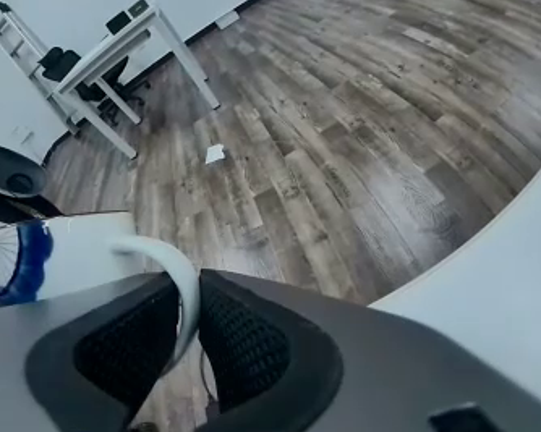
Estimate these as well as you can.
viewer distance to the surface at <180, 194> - 1234 millimeters
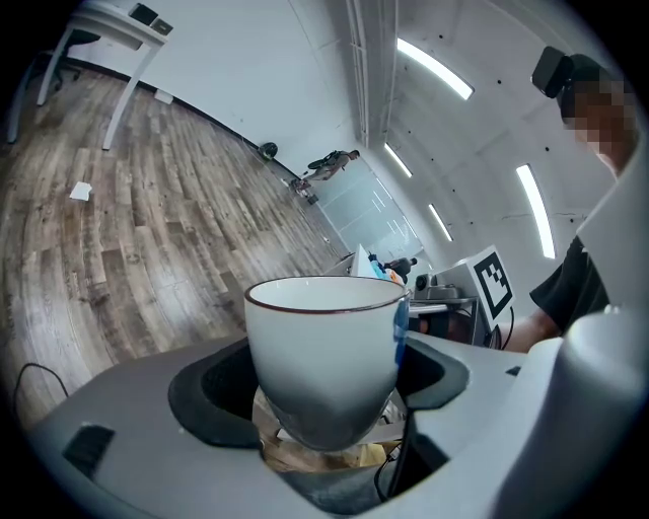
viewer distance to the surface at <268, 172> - 2785 millimeters
